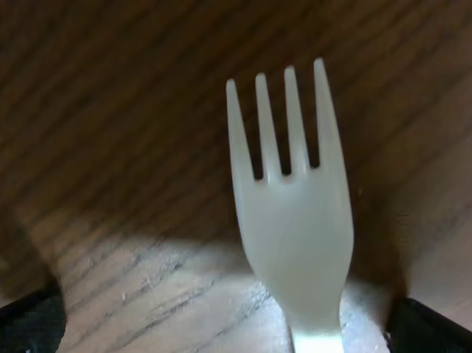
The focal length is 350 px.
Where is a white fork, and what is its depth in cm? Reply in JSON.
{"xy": [293, 207], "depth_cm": 8.4}
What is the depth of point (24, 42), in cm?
7.4
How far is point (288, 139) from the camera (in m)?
0.079
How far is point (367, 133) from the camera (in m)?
0.079
